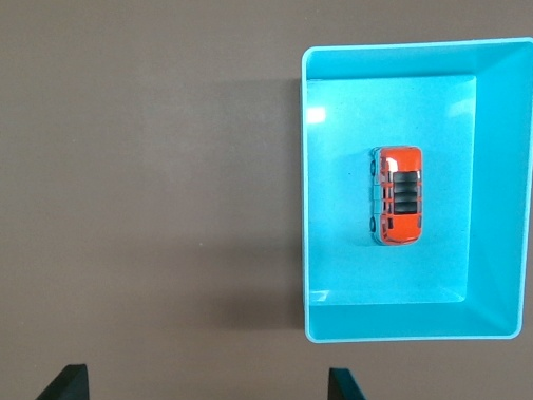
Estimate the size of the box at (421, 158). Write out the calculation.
True span ≈ 31.8 cm
Edges: (420, 44), (423, 339)
Span in the image = √((423 - 420)² + (339 - 44)²) = 295 px
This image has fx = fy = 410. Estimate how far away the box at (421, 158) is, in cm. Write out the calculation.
Depth = focal length · true span / span in the image = 410 · 31.8 / 295 = 44.2 cm
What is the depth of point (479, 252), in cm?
50.9
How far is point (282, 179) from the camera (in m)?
0.53
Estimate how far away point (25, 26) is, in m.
0.52
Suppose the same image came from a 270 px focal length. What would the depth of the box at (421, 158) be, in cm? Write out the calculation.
Depth = focal length · true span / span in the image = 270 · 31.8 / 295 = 29.1 cm
